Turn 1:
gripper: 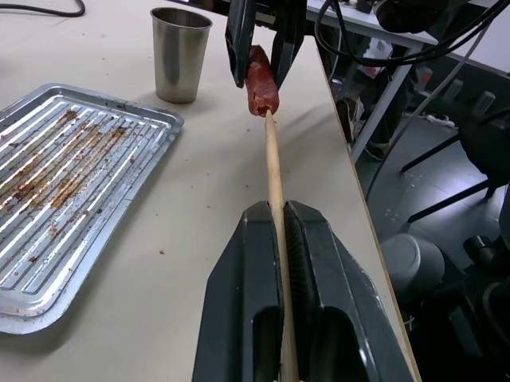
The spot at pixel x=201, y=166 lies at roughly 10.8 inches from the camera.
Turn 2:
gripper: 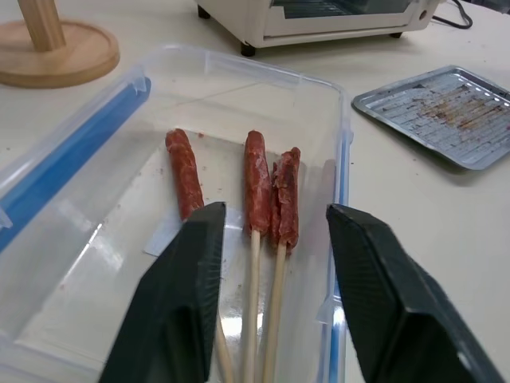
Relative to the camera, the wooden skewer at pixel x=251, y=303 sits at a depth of 6.2 inches.
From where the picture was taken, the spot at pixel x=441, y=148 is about 10.9 inches away.
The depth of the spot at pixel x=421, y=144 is 10.7 inches.
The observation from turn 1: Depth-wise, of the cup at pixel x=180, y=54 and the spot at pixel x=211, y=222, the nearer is the spot at pixel x=211, y=222.
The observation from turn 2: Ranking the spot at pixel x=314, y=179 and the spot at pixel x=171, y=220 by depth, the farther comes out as the spot at pixel x=314, y=179.
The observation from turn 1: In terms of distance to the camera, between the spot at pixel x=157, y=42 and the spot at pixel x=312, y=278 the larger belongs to the spot at pixel x=157, y=42.
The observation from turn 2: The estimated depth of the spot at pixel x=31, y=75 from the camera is 10.4 inches.
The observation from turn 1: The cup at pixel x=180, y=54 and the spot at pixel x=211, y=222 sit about 7.4 inches from each other.
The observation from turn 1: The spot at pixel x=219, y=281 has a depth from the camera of 2.6 inches.
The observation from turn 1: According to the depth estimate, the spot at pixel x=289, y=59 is 7.9 inches from the camera.
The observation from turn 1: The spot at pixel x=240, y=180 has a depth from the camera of 10.7 inches.
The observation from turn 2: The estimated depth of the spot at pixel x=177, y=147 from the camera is 8.5 inches.
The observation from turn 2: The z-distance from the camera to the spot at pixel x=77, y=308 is 5.7 inches.
